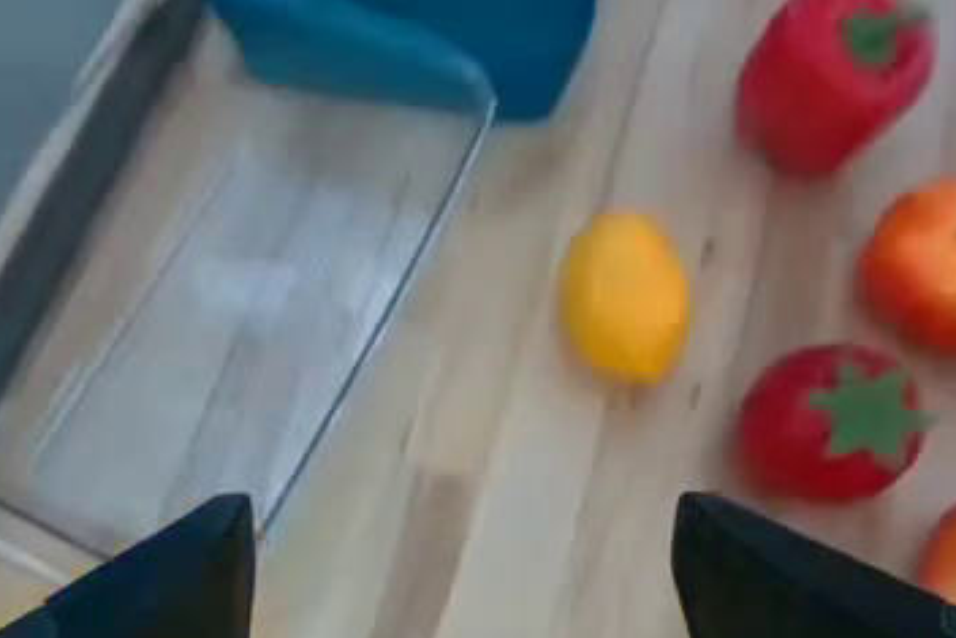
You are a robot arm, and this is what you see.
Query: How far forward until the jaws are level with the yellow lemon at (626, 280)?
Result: approximately 270mm
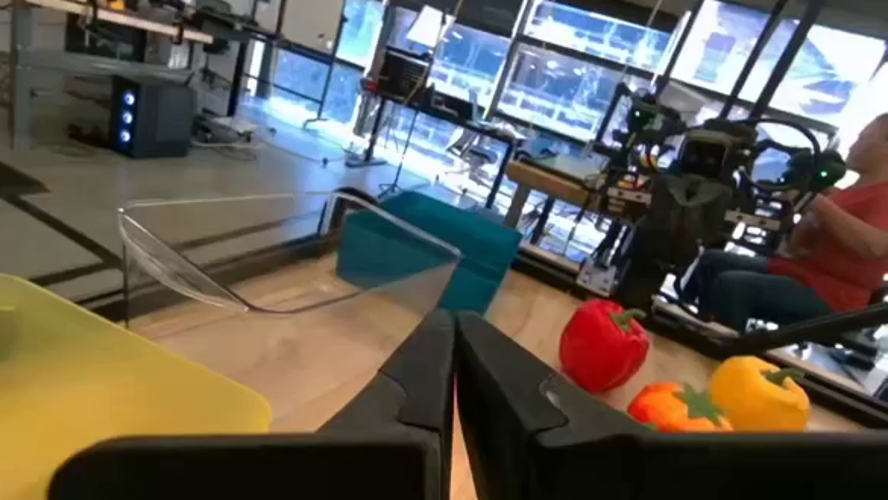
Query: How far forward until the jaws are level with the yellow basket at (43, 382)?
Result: approximately 135mm
